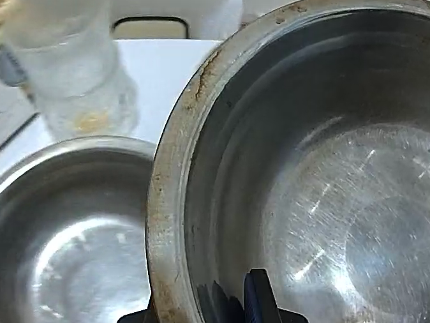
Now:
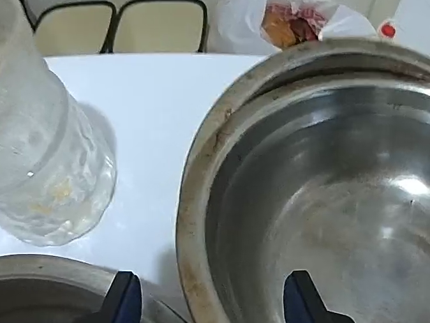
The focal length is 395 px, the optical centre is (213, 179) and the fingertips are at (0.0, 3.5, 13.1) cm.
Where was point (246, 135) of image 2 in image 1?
[240, 73]
